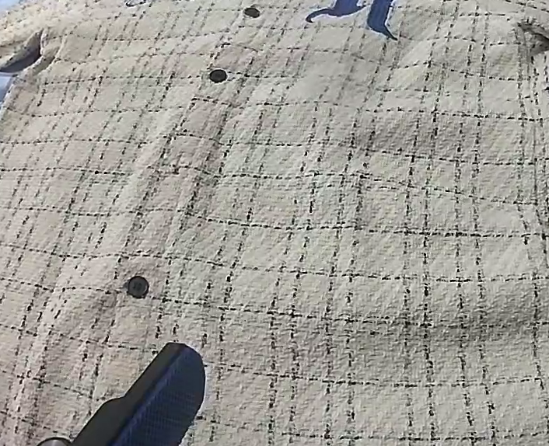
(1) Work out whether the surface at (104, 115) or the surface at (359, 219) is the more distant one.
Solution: The surface at (104, 115) is more distant.
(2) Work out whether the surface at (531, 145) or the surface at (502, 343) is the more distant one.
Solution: The surface at (531, 145) is more distant.
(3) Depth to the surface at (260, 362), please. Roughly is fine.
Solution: 0.27 metres, roughly.
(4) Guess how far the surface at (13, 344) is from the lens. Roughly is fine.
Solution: Approximately 0.30 metres.
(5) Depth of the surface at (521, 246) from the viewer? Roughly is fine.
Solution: It's roughly 0.27 metres from the lens.
